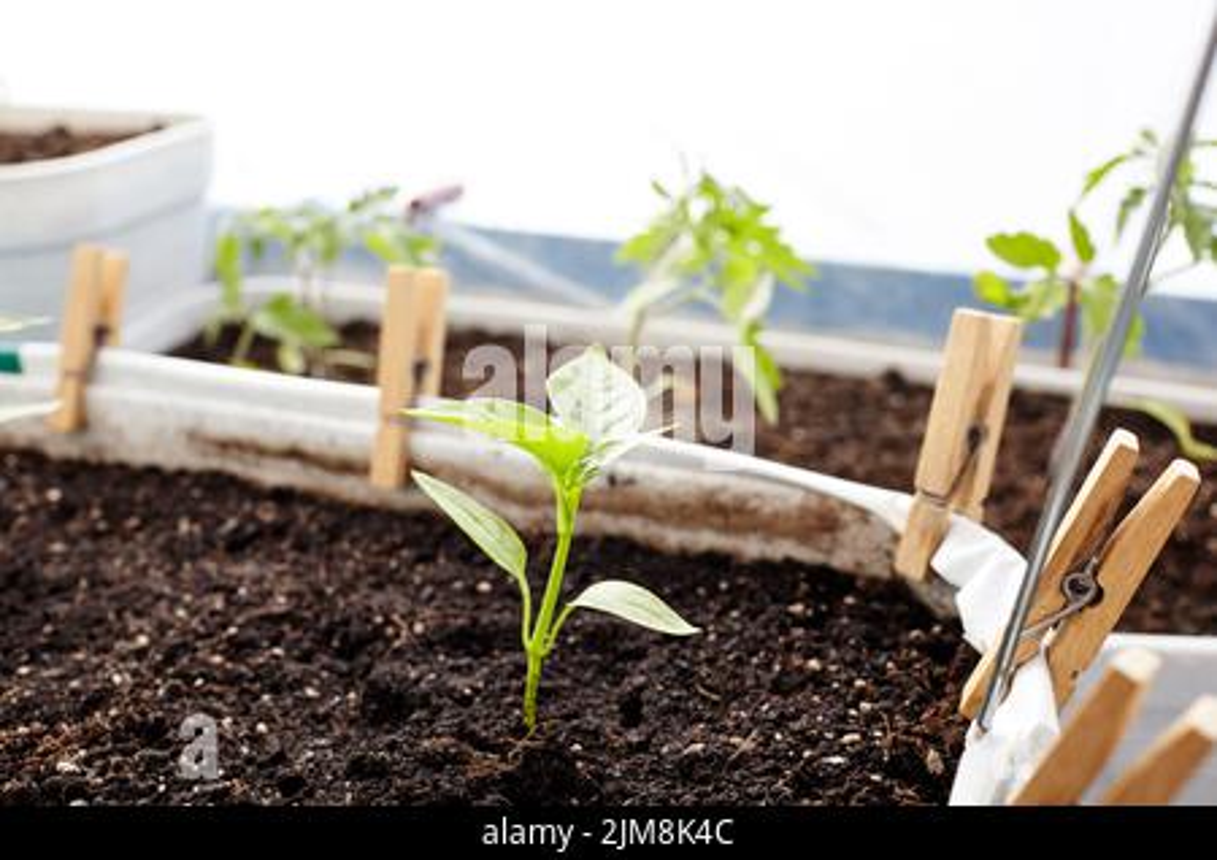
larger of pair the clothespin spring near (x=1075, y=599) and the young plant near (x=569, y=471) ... the young plant
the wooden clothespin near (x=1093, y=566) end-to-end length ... 73 mm
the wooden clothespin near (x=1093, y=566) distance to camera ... 459 mm
